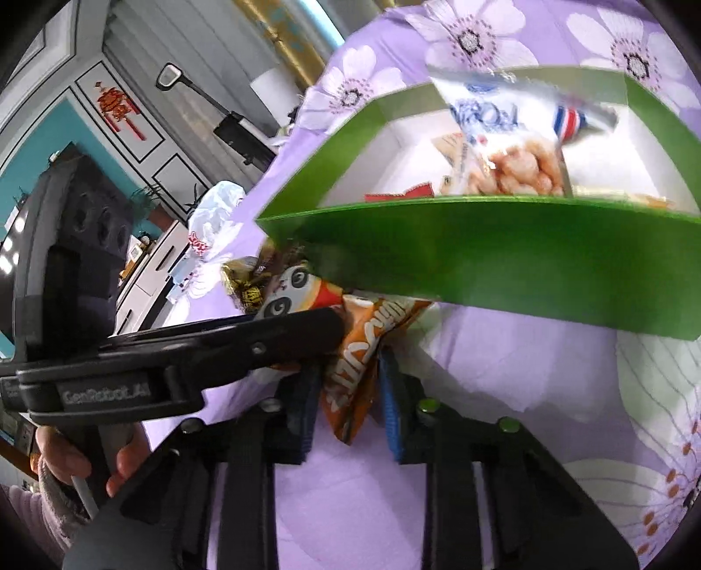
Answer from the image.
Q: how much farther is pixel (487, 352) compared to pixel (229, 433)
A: Close to 4.3 cm.
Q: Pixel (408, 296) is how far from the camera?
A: That's 15.4 cm.
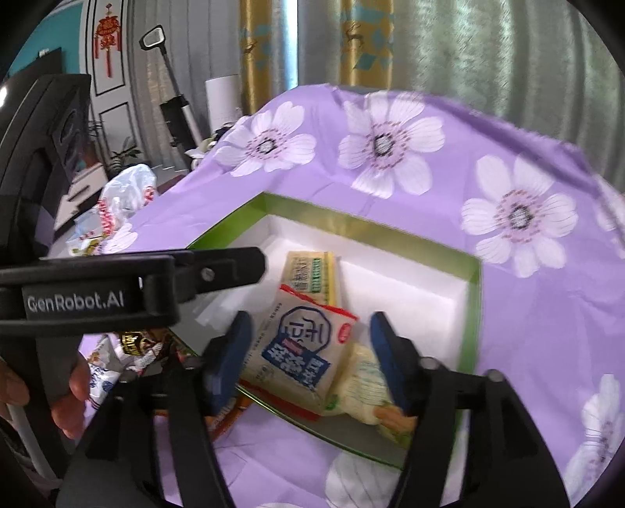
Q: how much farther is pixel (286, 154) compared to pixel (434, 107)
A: Close to 18.0 cm.
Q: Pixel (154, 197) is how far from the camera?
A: That's 65.8 cm.
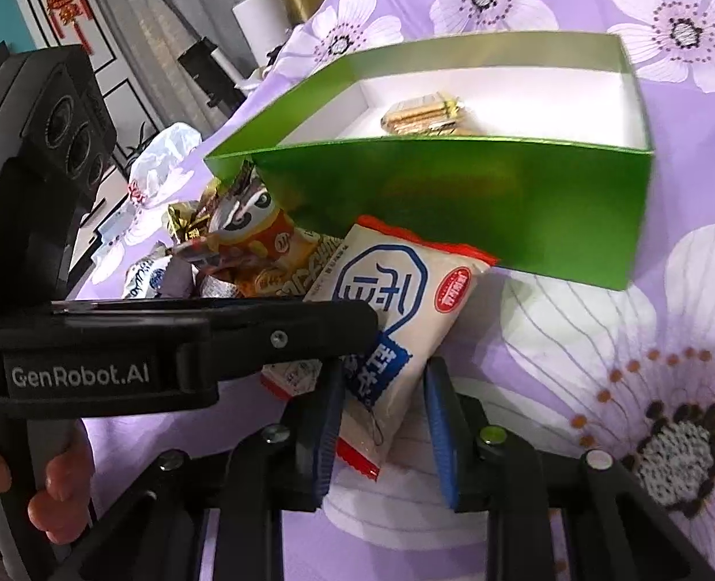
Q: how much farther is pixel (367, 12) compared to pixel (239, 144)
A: Close to 23.7 cm.
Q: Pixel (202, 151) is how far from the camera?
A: That's 47.1 cm.
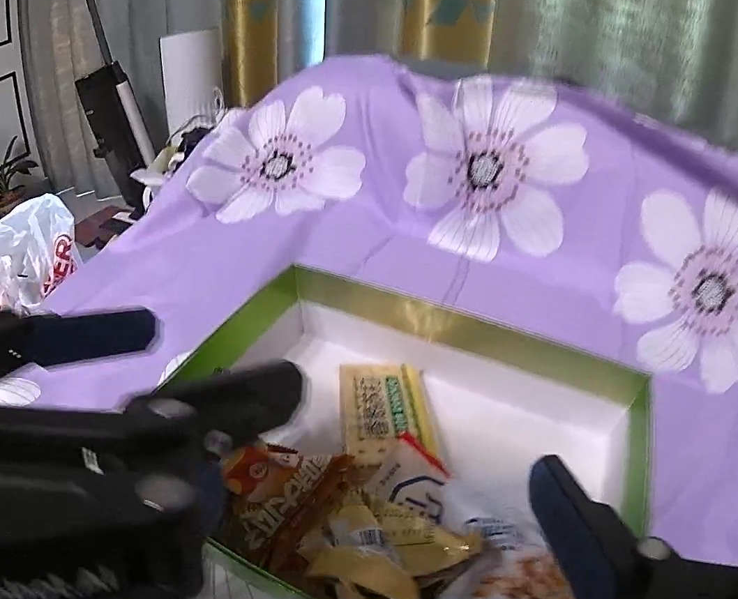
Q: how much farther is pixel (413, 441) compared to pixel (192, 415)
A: Close to 14.3 cm.
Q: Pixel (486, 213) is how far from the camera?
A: That's 48.0 cm.
